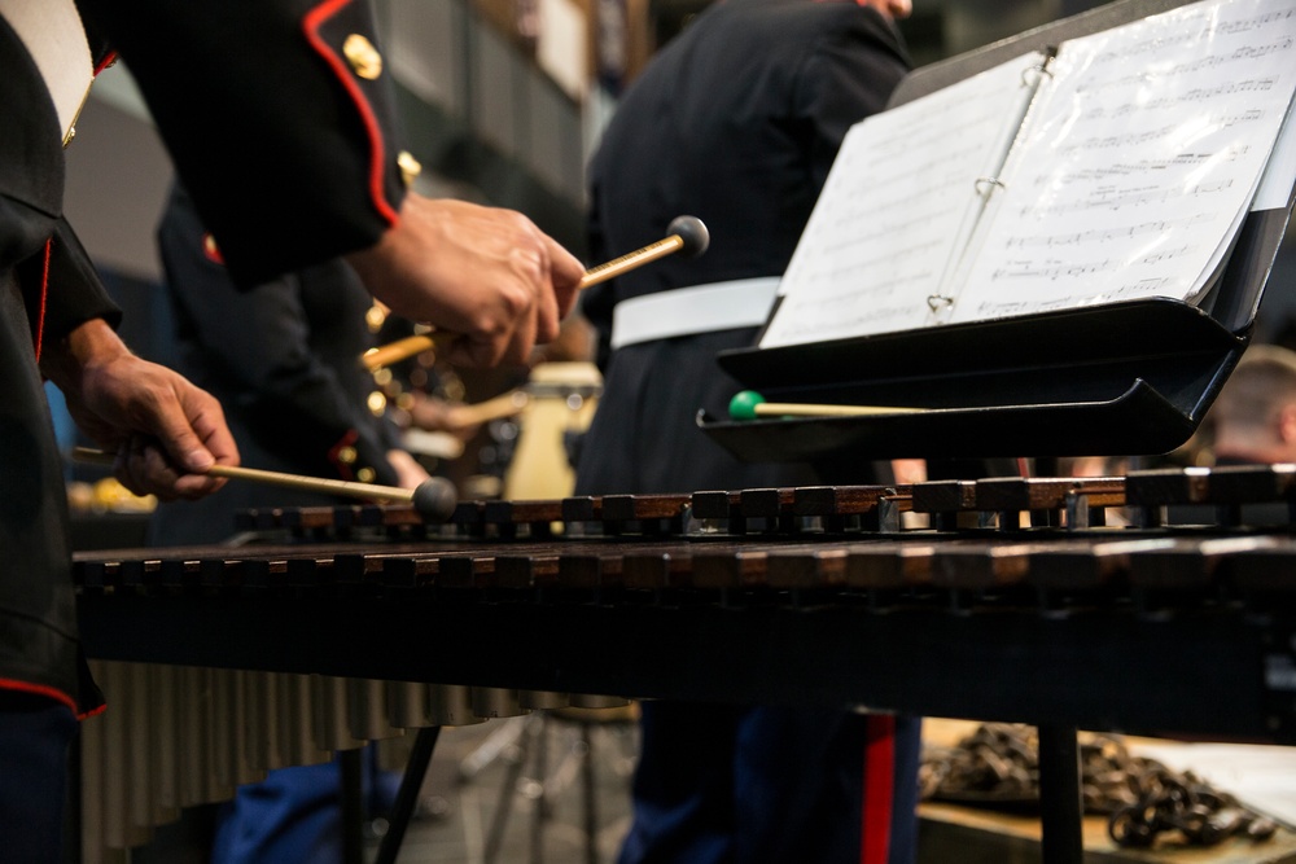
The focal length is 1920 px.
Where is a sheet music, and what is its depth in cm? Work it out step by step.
Location: (898, 209)
Edge pixels: (795, 343), (1033, 53)
Apparent size = sqrt((1033 - 795)^2 + (343 - 53)^2) = 375 px
Physical size: about 33.1 cm
Distance from the camera = focal length * physical size / apparent size = 1920 * 33.1 / 375 = 169.5 cm
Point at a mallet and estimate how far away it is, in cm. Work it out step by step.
Location: (420, 496)
Edge pixels: (73, 452), (456, 501)
Apparent size = sqrt((456 - 73)^2 + (501 - 452)^2) = 386 px
Physical size: about 31.4 cm
Distance from the camera = focal length * physical size / apparent size = 1920 * 31.4 / 386 = 156.2 cm
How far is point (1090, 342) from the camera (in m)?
1.465
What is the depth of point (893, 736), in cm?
176.6
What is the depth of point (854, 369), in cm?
161.0
